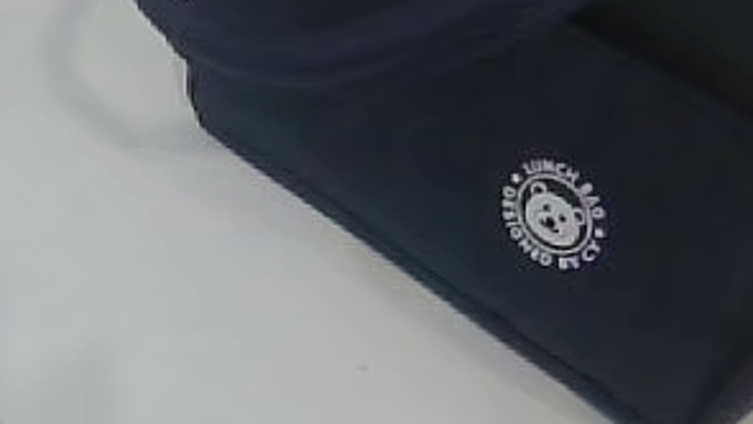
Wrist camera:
depth to the white logo	38.5 cm
the white logo width across	3.6 cm
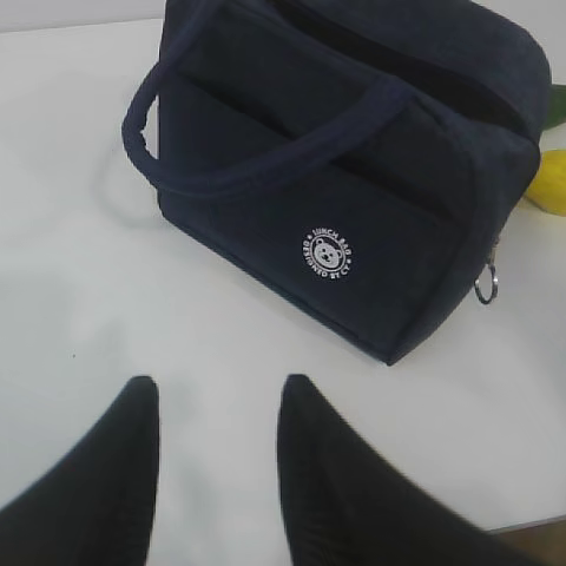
depth to the lemon seen at <557, 189>	49.5 cm
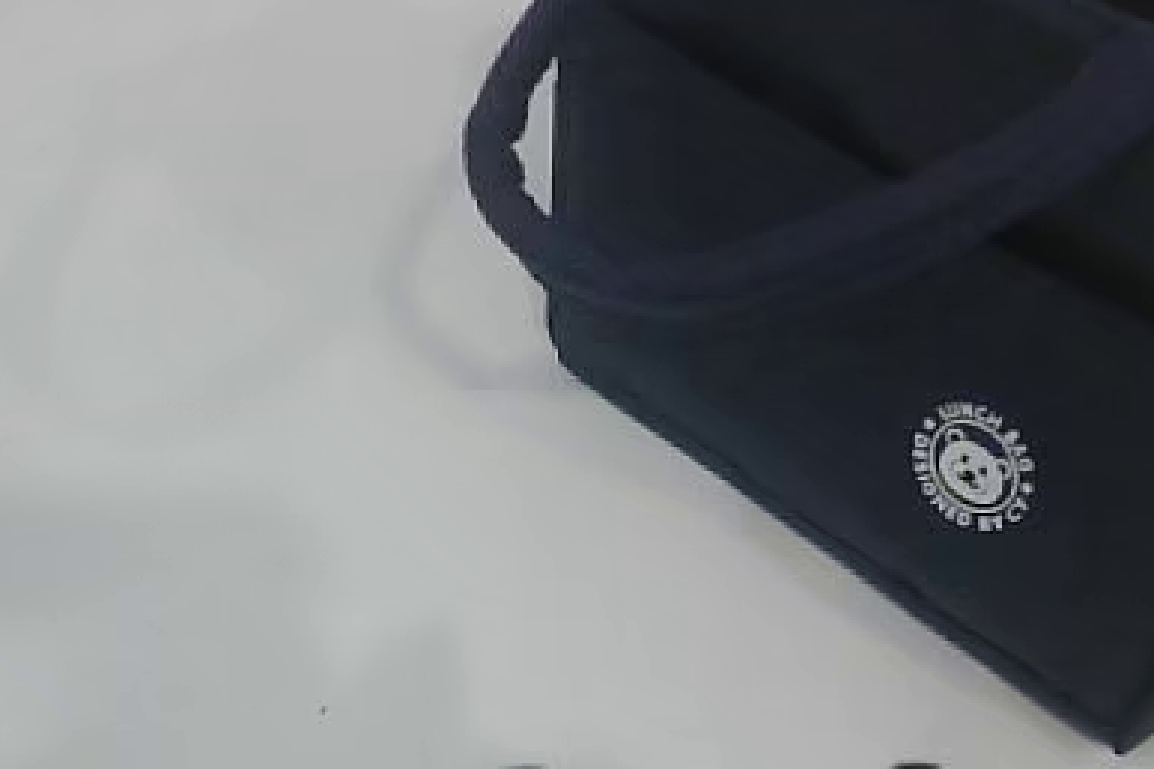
depth to the bag seen at <1030, 183>	30.2 cm
